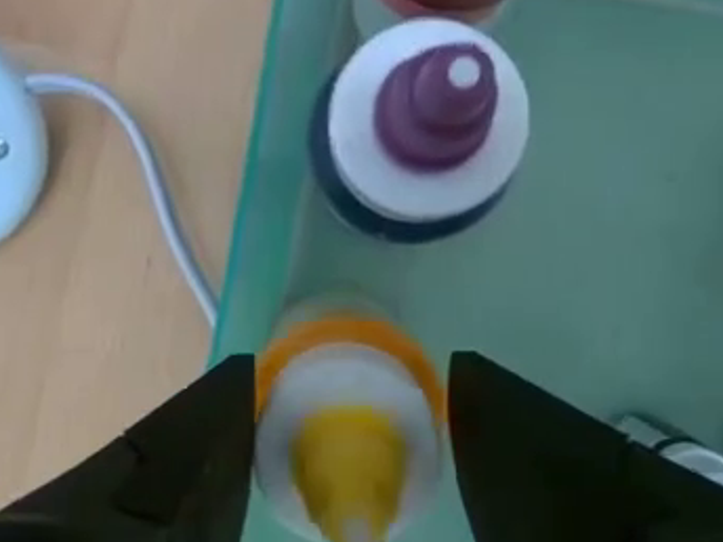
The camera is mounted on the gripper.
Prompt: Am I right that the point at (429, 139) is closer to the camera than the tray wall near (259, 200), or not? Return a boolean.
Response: true

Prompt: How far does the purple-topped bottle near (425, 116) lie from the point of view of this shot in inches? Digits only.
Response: 3.4

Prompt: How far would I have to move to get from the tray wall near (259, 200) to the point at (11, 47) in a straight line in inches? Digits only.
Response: 3.3

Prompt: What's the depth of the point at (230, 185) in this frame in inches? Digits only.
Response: 7.4

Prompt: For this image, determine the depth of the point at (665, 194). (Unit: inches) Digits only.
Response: 7.6

